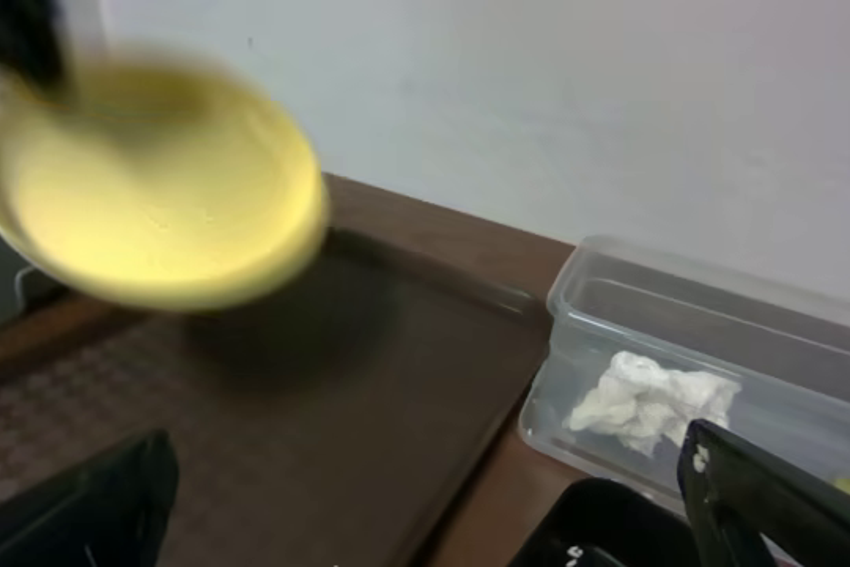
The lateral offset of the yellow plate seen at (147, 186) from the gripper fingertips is 0.16m left.
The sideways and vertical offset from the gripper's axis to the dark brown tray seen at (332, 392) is 0.06m left and 0.15m down.
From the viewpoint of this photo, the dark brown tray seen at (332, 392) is 0.35m away.
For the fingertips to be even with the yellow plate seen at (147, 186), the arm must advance 0.22m.
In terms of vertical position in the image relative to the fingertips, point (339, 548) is further down.
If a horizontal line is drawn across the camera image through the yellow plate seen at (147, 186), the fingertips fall below it.
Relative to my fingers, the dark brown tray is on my left.
